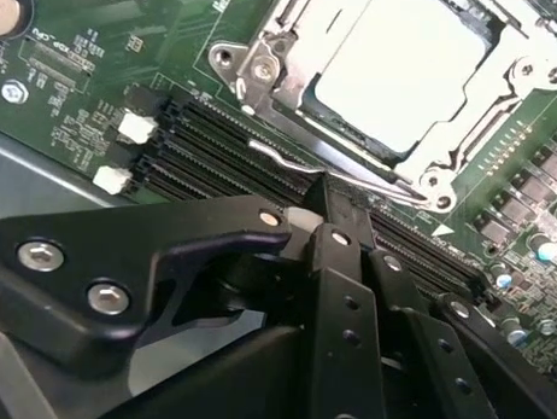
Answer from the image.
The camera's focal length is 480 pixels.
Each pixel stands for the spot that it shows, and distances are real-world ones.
(1) Tell me how far it is between point (544, 116) and point (365, 141).
Solution: 64 millimeters
(2) Tell me how far it is between point (37, 83) and point (21, 391).
Solution: 122 millimeters
(3) Tell me how far it is between point (449, 167) and point (404, 123).
Solution: 26 millimeters
(4) For point (404, 123) and point (68, 324), whose distance to the camera is larger?
Solution: Point (404, 123)
(5) From where this photo was taken, how far away is point (21, 391)?
Solution: 70 millimeters
